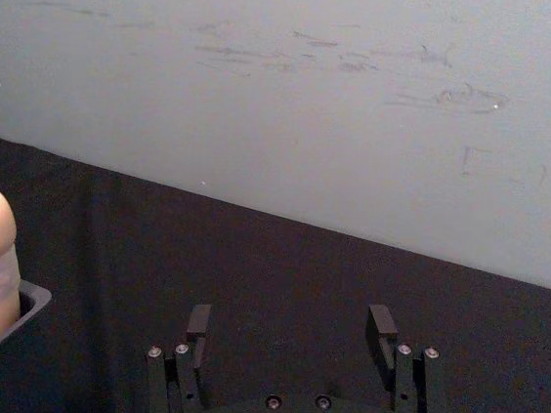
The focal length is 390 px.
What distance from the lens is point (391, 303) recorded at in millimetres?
322

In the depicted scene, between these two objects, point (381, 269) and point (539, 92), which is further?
point (381, 269)

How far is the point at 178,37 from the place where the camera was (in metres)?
0.366

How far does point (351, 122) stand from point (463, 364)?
0.215m

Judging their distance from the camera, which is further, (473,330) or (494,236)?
(494,236)

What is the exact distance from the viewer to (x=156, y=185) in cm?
43.7

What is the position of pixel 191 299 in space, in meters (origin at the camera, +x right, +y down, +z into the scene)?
(-0.066, 0.073, 0.306)

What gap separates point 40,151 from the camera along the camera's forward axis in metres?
0.478

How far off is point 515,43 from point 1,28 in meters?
0.520

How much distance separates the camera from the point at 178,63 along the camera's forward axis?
0.380 meters

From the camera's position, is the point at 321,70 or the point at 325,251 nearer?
the point at 321,70

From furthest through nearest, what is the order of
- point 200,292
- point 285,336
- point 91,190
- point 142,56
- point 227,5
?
point 91,190
point 142,56
point 227,5
point 200,292
point 285,336

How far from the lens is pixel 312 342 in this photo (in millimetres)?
286

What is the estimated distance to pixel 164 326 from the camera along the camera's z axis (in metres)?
0.283

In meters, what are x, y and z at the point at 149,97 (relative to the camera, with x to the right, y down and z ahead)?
(-0.135, -0.118, 0.408)

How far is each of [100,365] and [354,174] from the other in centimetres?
26.5

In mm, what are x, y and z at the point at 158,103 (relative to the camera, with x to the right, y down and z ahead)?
(-125, -111, 409)

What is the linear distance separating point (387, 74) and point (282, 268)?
7.49 inches

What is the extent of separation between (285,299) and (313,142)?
152mm

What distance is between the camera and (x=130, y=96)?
1.363 ft

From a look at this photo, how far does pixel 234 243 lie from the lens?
36.6 centimetres

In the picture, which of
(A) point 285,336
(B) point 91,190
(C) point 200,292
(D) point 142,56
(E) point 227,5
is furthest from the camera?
(B) point 91,190

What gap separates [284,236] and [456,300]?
162 mm
